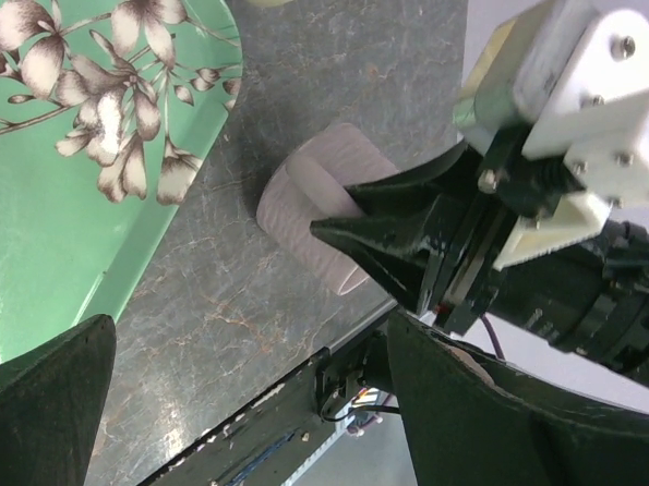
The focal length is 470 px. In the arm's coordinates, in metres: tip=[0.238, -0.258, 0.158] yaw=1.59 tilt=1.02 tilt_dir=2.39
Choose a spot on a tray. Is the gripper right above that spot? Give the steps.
Tray: at (4, 124)
Spot straight below the gripper: (41, 258)
Offset right in the image ≈ -0.012 m
Offset up in the image ≈ 0.065 m
Image right, in the arm's axes = (cos(yaw), sin(yaw)) = (cos(1.59), sin(1.59)) = (-0.019, 1.000)
Image up, in the arm's axes = (-sin(yaw), cos(yaw)) = (-1.000, -0.019)
Move = offset right × image right + offset up × image up = -0.012 × (-0.019, 1.000) + 0.065 × (-1.000, -0.019) = (-0.065, -0.013) m
New position = tip + move = (0.238, -0.258) + (-0.065, -0.013) = (0.173, -0.271) m
Distance to move = √((-0.065)² + (-0.013)²) = 0.066 m
Lined up (within 0.02 m)? 0.066 ≥ 0.02, so no
